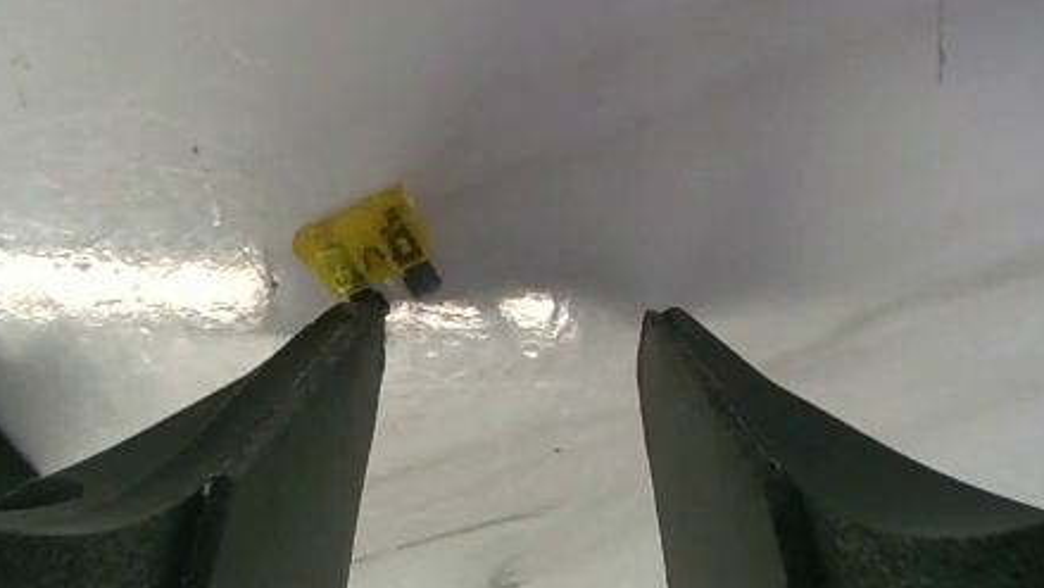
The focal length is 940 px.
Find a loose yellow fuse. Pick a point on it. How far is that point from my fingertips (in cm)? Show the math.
Where the fingertips would meet: at (492, 327), depth ~ 14.9 cm
Loose yellow fuse: at (369, 248), depth ~ 14.4 cm
Ahead = object depth - fingertip depth = 14.4 - 14.9 = -0.5 cm
Right of the fingertips ~ -1.9 cm
Down from the fingertips ~ -1.3 cm
Distance = sqrt(ahead**2 + right**2 + down**2) = sqrt((-0.5)**2 + (-1.9)**2 + (-1.3)**2) = 2.4 cm
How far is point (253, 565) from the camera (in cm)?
7.8
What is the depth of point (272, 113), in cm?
13.6
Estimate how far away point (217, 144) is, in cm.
13.7
